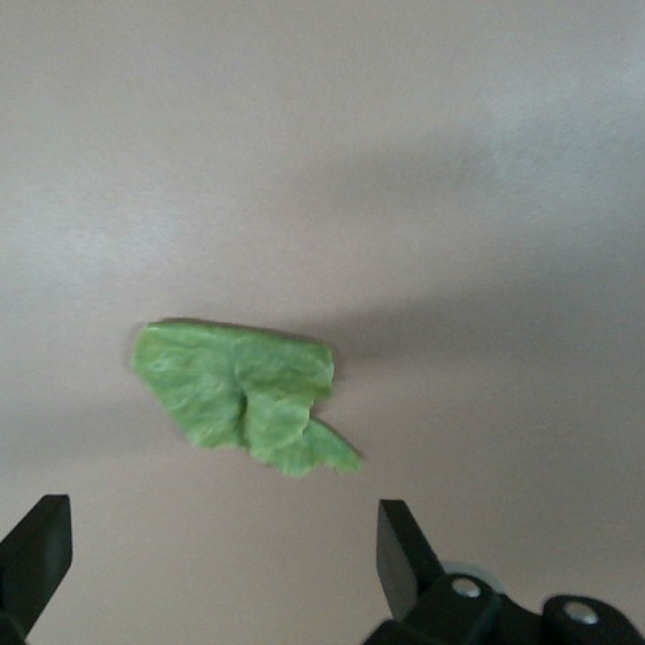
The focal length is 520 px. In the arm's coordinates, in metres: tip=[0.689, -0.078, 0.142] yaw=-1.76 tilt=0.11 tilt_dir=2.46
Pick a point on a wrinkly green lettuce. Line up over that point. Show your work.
Wrinkly green lettuce: pixel (241, 397)
Going straight down, the gripper lands at: (252, 394)
Gap right in the image ≈ -0.007 m
Gap up in the image ≈ -0.005 m
Image right, in the arm's axes = (cos(yaw), sin(yaw)) = (cos(-1.76), sin(-1.76)) = (-0.188, -0.982)
Image up, in the arm's axes = (-sin(yaw), cos(yaw)) = (0.982, -0.188)
Move = gap right × image right + gap up × image up = -0.007 × (-0.188, -0.982) + (-0.005) × (0.982, -0.188) = (-0.004, 0.008) m
Target = tip + move = (0.689, -0.078) + (-0.004, 0.008) = (0.685, -0.070) m
Length of the move = √((-0.004)² + 0.008²) = 0.009 m
Lined up to begin with (within 0.02 m)? 0.009 < 0.02, so yes
